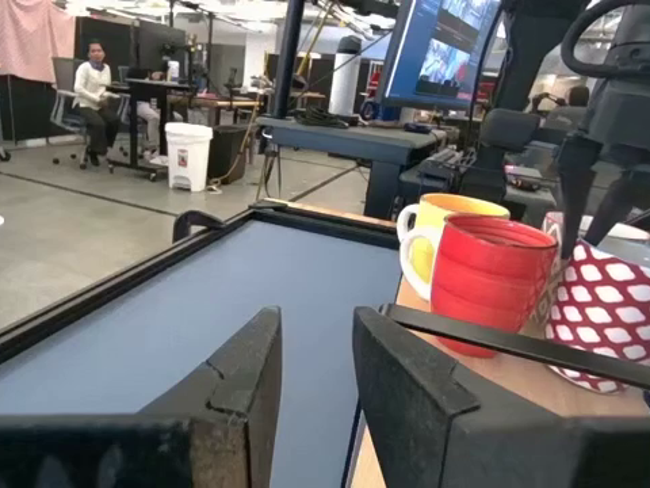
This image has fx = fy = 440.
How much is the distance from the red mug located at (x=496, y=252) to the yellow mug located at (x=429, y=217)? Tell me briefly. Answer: That's roughly 10.5 cm.
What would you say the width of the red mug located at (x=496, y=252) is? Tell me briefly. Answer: 9.0 cm wide.
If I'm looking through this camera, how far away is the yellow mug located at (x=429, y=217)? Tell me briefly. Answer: About 43.8 cm.
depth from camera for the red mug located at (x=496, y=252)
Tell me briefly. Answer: 34.0 cm from the camera.
